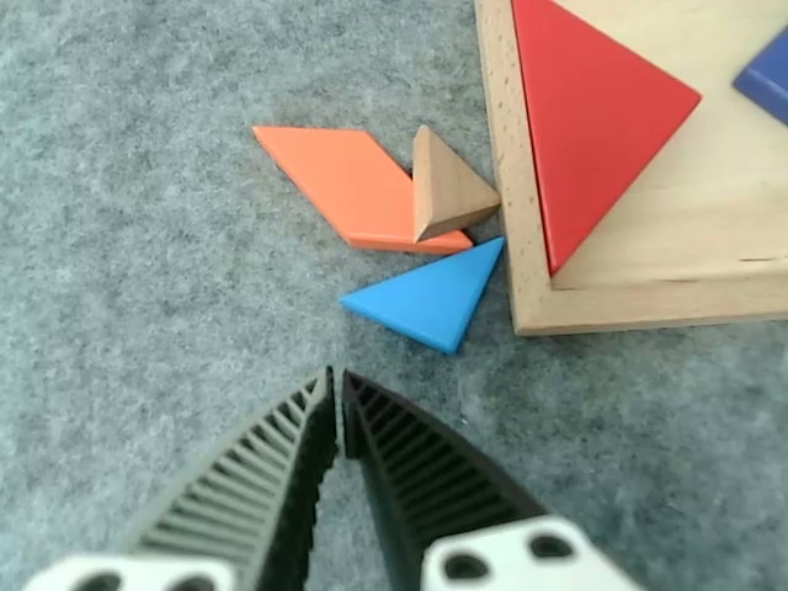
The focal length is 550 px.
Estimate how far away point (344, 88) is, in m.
0.18
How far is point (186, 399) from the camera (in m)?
0.16
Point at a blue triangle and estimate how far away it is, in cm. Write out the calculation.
Pixel: (430, 297)
Edge pixels: (420, 266), (452, 352)
Size in pixels = sqrt((452 - 420)^2 + (352 - 266)^2) = 92 px
Real size ≈ 2.5 cm
Distance = focal length * real size / size in pixels = 550 * 2.5 / 92 = 14.9 cm
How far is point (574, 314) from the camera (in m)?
0.14
